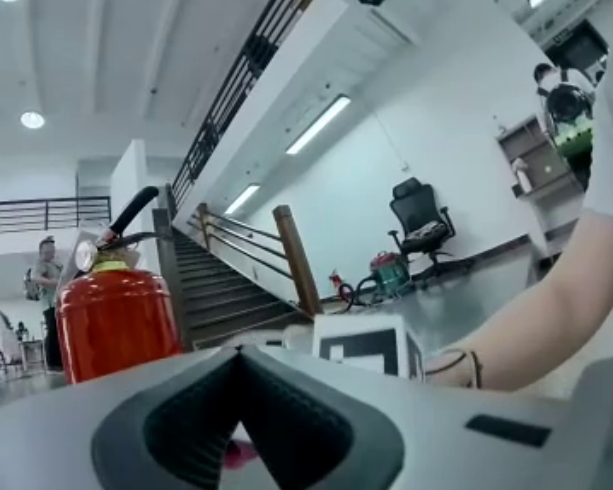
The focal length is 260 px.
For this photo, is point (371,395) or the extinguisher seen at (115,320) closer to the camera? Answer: point (371,395)
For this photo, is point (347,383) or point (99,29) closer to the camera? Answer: point (347,383)
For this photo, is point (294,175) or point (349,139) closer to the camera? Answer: point (349,139)
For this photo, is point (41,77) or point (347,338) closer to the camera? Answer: point (347,338)
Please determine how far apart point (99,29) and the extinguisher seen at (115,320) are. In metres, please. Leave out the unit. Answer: 5.40
